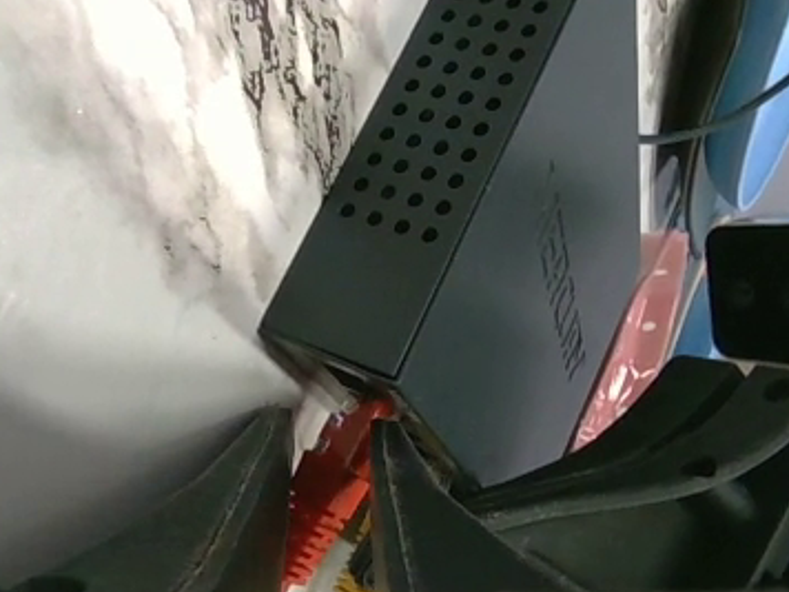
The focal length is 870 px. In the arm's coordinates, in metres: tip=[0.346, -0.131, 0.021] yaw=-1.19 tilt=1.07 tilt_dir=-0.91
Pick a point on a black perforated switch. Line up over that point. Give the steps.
Black perforated switch: at (501, 169)
Going straight down, the gripper lands at: (325, 443)
Error right in the picture ≈ 0.033 m
Error up in the picture ≈ 0.041 m
Picture right, in the arm's axes = (cos(yaw), sin(yaw)) = (cos(-1.19), sin(-1.19)) = (0.372, -0.928)
Picture up, in the arm's axes = (-sin(yaw), cos(yaw)) = (0.928, 0.372)
Move = error right × picture right + error up × picture up = 0.033 × (0.372, -0.928) + 0.041 × (0.928, 0.372) = (0.050, -0.015) m
New position = tip + move = (0.346, -0.131) + (0.050, -0.015) = (0.396, -0.146) m
Length of the move = √(0.050² + (-0.015)²) = 0.052 m
Lined up already (within 0.02 m)? 0.052 ≥ 0.02, so no
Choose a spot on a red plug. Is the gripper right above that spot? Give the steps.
Red plug: at (322, 502)
Going straight down, the gripper lands at: (325, 443)
Error right in the picture ≈ -0.005 m
Error up in the picture ≈ -0.009 m
Picture right, in the arm's axes = (cos(yaw), sin(yaw)) = (cos(-1.19), sin(-1.19)) = (0.372, -0.928)
Picture up, in the arm's axes = (-sin(yaw), cos(yaw)) = (0.928, 0.372)
Move = error right × picture right + error up × picture up = -0.005 × (0.372, -0.928) + (-0.009) × (0.928, 0.372) = (-0.010, 0.001) m
New position = tip + move = (0.346, -0.131) + (-0.010, 0.001) = (0.336, -0.130) m
Length of the move = √((-0.010)² + 0.001²) = 0.010 m
Lined up (within 0.02 m)? 0.010 < 0.02, so yes
